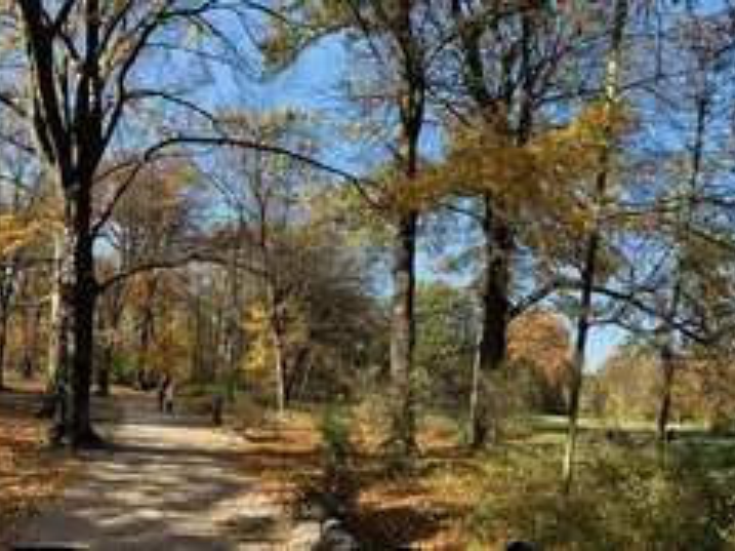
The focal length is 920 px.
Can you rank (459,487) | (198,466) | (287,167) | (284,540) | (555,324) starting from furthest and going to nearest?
(555,324) > (287,167) > (198,466) > (459,487) > (284,540)

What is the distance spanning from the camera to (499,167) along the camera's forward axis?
1117cm

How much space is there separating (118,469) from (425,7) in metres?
8.57

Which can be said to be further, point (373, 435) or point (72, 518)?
point (373, 435)

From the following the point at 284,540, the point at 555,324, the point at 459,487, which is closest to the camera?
the point at 284,540

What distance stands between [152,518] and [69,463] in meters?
4.69

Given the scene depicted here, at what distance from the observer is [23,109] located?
1739 centimetres

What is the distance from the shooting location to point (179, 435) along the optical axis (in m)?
21.8

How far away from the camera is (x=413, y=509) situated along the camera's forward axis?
1181cm

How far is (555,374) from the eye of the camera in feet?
174

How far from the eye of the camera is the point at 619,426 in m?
15.0

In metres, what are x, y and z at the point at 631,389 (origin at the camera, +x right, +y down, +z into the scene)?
(8.05, 3.46, 27.79)

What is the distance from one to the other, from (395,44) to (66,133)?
6121mm

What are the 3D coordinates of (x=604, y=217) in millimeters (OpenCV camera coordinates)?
(2968, -731, 11449)

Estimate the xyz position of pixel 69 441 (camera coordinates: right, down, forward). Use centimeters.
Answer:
(-515, 287, 1614)

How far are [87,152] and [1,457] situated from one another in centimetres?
545

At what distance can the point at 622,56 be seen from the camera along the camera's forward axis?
42.7 ft

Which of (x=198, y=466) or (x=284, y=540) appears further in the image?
(x=198, y=466)

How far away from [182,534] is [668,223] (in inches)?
274

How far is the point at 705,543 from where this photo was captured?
25.9 ft

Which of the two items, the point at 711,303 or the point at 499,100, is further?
the point at 499,100

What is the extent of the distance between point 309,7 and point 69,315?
6864 millimetres

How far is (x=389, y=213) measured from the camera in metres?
14.1
